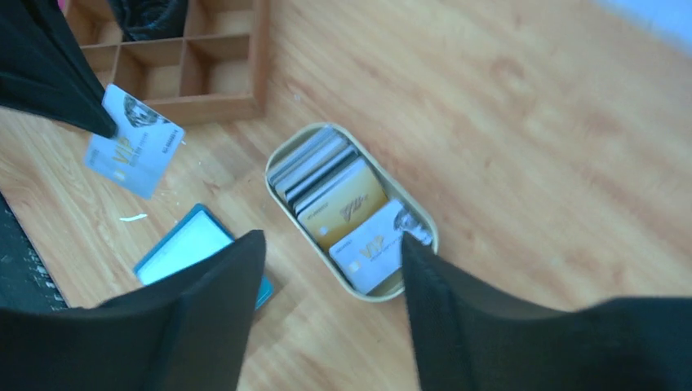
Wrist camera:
**Question:** If the hand keeps moving straight where it points, how far until the fingertips are level with the white credit card at (130, 156), in inches?
**Answer:** 4.1 inches

**Question:** Left of the end effector or right of it, where's the white credit card at (130, 156)?
**Answer:** Left

**Question:** Give the along-axis distance from the fingertip plane to the card holder at (390, 288). Answer in inches.
**Answer:** 2.5 inches

**Question:** What left-right shift would put the TCP in line with the card holder at (390, 288), in inches?
**Answer:** Right: 2.0 inches

